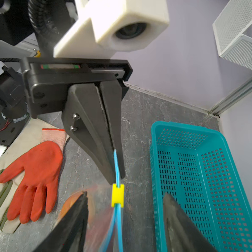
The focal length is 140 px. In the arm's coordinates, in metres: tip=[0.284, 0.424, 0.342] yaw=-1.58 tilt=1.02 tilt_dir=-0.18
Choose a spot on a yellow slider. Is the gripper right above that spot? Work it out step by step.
Yellow slider: pixel (117, 195)
Where the gripper would land: (121, 202)
Error right in the image ≈ -0.003 m
Error up in the image ≈ 0.004 m
Image right, in the arm's axes = (cos(yaw), sin(yaw)) = (cos(-1.58), sin(-1.58)) = (-0.009, -1.000)
Image up, in the arm's axes = (-sin(yaw), cos(yaw)) = (1.000, -0.009)
Move = error right · image right + error up · image up = -0.003 · (-0.009, -1.000) + 0.004 · (1.000, -0.009) = (0.004, 0.003) m
Target = tip + move = (0.284, 0.424) + (0.004, 0.003) = (0.288, 0.427) m
Length of the move = √(0.004² + 0.003²) = 0.005 m
Lined up (within 0.02 m)? 0.005 < 0.02, so yes
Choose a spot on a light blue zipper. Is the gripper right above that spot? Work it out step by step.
Light blue zipper: pixel (116, 168)
Where the gripper would land: (121, 202)
Error right in the image ≈ -0.003 m
Error up in the image ≈ 0.022 m
Image right, in the arm's axes = (cos(yaw), sin(yaw)) = (cos(-1.58), sin(-1.58)) = (-0.009, -1.000)
Image up, in the arm's axes = (-sin(yaw), cos(yaw)) = (1.000, -0.009)
Move = error right · image right + error up · image up = -0.003 · (-0.009, -1.000) + 0.022 · (1.000, -0.009) = (0.022, 0.003) m
Target = tip + move = (0.284, 0.424) + (0.022, 0.003) = (0.306, 0.427) m
Length of the move = √(0.022² + 0.003²) = 0.022 m
Lined up (within 0.02 m)? 0.022 ≥ 0.02, so no
